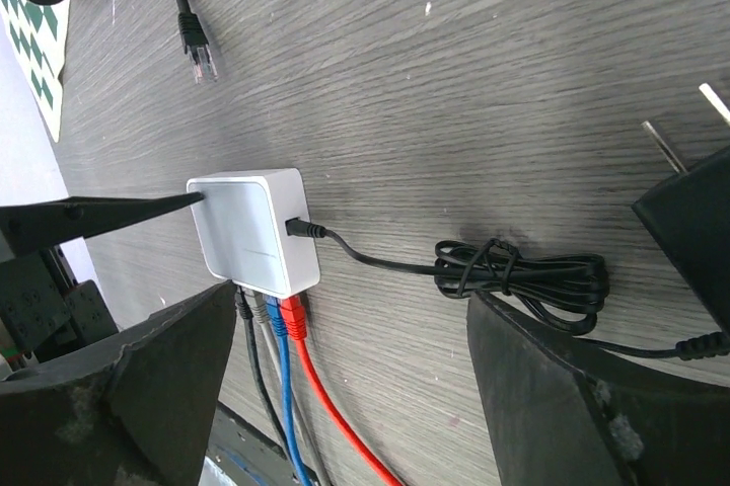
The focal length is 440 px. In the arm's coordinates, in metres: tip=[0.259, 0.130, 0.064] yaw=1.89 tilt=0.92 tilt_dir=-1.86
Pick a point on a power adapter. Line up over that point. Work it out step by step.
Power adapter: pixel (724, 223)
Where the gripper would land: (429, 255)
Error right in the image ≈ 0.087 m
Error up in the image ≈ 0.043 m
Image right, in the arm's axes = (cos(yaw), sin(yaw)) = (cos(1.89), sin(1.89)) = (-0.314, 0.949)
Image up, in the arm's axes = (-sin(yaw), cos(yaw)) = (-0.949, -0.314)
Move = error right * image right + error up * image up = 0.087 * (-0.314, 0.949) + 0.043 * (-0.949, -0.314) = (-0.068, 0.069) m
New position = tip + move = (0.259, 0.130) + (-0.068, 0.069) = (0.191, 0.199) m
Distance to move = sqrt((-0.068)^2 + 0.069^2) = 0.097 m
Lined up before the move (within 0.02 m)? 0.097 >= 0.02, so no
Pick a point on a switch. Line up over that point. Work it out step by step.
Switch: pixel (258, 238)
Where the gripper would land: (429, 255)
Error right in the image ≈ -0.104 m
Error up in the image ≈ -0.019 m, after correcting for the viewing angle (in raw pixels, the point is above the landing spot)
Image right, in the arm's axes = (cos(yaw), sin(yaw)) = (cos(1.89), sin(1.89)) = (-0.314, 0.949)
Image up, in the arm's axes = (-sin(yaw), cos(yaw)) = (-0.949, -0.314)
Move = error right * image right + error up * image up = -0.104 * (-0.314, 0.949) + (-0.019) * (-0.949, -0.314) = (0.051, -0.093) m
New position = tip + move = (0.259, 0.130) + (0.051, -0.093) = (0.310, 0.037) m
Distance to move = sqrt(0.051^2 + (-0.093)^2) = 0.106 m
Lined up before the move (within 0.02 m)? 0.106 >= 0.02, so no
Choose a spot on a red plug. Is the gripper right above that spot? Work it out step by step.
Red plug: pixel (293, 316)
Where the gripper would land: (429, 255)
Error right in the image ≈ -0.092 m
Error up in the image ≈ -0.069 m
Image right, in the arm's axes = (cos(yaw), sin(yaw)) = (cos(1.89), sin(1.89)) = (-0.314, 0.949)
Image up, in the arm's axes = (-sin(yaw), cos(yaw)) = (-0.949, -0.314)
Move = error right * image right + error up * image up = -0.092 * (-0.314, 0.949) + (-0.069) * (-0.949, -0.314) = (0.094, -0.066) m
New position = tip + move = (0.259, 0.130) + (0.094, -0.066) = (0.353, 0.064) m
Distance to move = sqrt(0.094^2 + (-0.066)^2) = 0.115 m
Lined up (within 0.02 m)? 0.115 >= 0.02, so no
